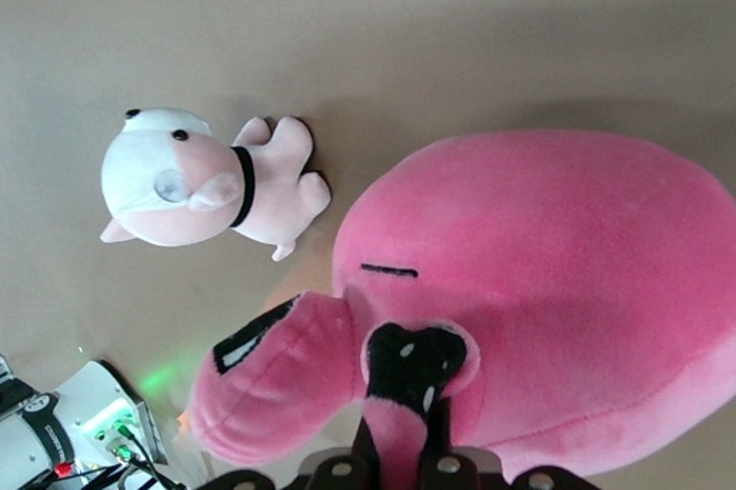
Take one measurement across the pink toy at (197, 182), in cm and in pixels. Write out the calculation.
Real size ≈ 18.9 cm
Opposite edges: (101, 176), (329, 192)
Size in pixels = √((329 − 101)² + (192 − 176)²) = 229 px
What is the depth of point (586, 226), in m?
0.208
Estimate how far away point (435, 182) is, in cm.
23.7
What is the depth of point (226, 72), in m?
0.556
